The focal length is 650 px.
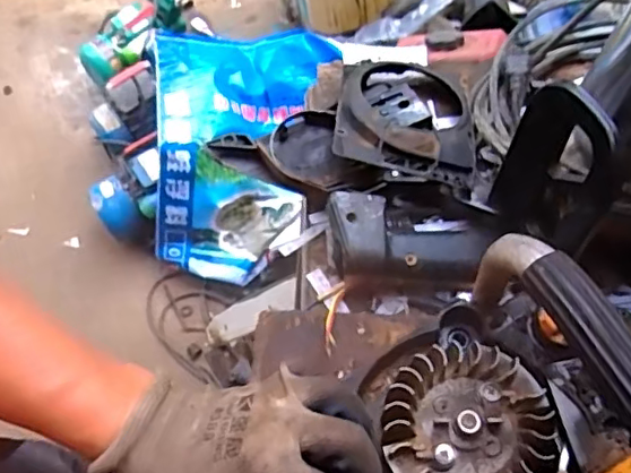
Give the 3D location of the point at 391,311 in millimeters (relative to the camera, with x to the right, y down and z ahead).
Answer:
(63, 62, 541)

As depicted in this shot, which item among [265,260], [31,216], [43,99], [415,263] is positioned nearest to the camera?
[415,263]

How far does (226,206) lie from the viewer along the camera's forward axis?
1.344 m

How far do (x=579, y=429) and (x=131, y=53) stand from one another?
139.2 cm

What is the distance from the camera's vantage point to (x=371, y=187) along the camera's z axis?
544mm

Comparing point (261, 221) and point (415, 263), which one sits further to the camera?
point (261, 221)

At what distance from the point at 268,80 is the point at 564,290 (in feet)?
3.780

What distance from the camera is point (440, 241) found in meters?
0.535

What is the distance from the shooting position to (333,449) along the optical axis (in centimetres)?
32.8

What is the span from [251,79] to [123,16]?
38.0 cm

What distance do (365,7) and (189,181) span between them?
559 millimetres

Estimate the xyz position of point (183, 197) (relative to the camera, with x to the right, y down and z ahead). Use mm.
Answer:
(-268, -79, 1328)

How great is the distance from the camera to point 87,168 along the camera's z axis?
58.28 inches

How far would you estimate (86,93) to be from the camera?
1619 millimetres

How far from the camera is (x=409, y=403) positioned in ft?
1.224

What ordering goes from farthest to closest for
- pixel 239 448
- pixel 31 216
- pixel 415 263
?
pixel 31 216 → pixel 415 263 → pixel 239 448

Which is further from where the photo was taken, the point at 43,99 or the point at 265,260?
the point at 43,99

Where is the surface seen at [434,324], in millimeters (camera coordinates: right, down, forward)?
(73, 54, 402)

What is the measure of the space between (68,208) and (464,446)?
1296 millimetres

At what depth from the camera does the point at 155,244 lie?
4.522ft

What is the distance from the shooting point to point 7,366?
329mm

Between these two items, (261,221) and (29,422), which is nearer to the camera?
(29,422)

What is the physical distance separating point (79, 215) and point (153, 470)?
48.61 inches
